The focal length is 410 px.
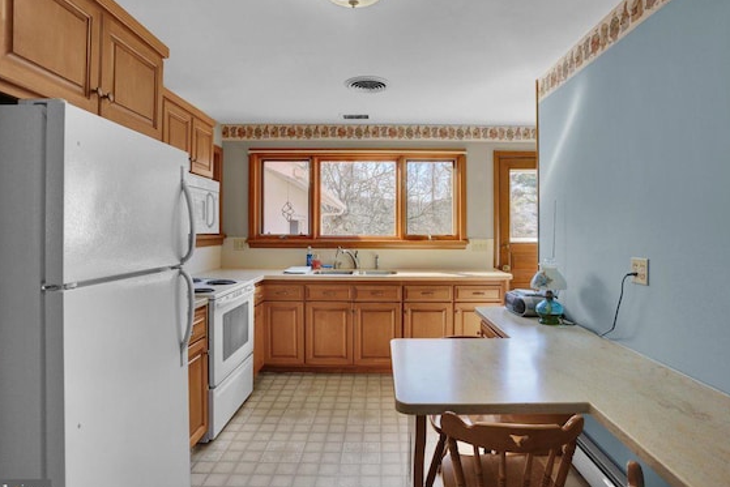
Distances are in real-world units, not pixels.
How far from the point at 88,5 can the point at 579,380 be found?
2.20m

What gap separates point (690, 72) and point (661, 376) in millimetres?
1081

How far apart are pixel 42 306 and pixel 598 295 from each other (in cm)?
218

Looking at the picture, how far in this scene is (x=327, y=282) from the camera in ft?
11.7

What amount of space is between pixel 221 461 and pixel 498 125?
356 cm

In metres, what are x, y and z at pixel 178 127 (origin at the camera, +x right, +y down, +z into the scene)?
(-1.33, -0.84, 2.95)

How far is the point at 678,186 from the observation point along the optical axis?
1449 mm

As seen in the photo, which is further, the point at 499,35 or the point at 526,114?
the point at 526,114

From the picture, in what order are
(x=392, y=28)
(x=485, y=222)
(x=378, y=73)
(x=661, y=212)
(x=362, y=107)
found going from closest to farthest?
1. (x=661, y=212)
2. (x=392, y=28)
3. (x=378, y=73)
4. (x=362, y=107)
5. (x=485, y=222)

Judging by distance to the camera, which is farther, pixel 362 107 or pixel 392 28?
pixel 362 107

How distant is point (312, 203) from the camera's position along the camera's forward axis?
4127mm

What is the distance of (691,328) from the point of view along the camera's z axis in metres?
1.40

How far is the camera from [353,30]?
206cm

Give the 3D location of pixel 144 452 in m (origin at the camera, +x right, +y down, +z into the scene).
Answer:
(-0.76, 0.72, 1.46)

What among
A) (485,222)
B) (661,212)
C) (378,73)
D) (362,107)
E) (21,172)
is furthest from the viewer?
(485,222)

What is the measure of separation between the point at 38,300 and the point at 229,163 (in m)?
3.21

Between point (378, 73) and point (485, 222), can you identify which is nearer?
point (378, 73)

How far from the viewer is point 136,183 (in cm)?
139

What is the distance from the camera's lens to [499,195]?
13.2 feet

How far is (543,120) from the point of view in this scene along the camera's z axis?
2590mm

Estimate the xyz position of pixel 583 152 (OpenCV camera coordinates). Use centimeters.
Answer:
(116, -49, 212)

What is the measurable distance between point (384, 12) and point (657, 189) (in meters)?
1.41

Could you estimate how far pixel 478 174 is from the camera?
4032mm
